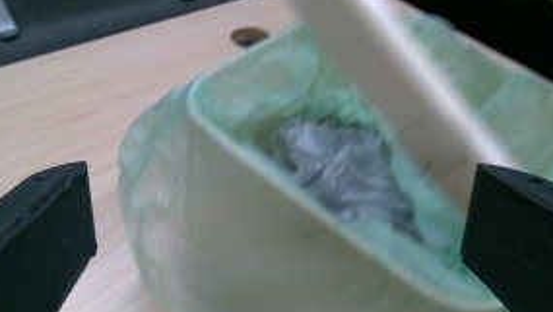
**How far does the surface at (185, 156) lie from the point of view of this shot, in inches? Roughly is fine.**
8in

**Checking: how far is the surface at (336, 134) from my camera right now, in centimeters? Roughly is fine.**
27cm

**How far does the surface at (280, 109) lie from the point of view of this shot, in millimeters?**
250mm

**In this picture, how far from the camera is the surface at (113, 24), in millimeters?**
1642mm

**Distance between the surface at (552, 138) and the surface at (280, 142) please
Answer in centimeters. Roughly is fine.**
14cm

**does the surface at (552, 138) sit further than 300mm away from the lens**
nope

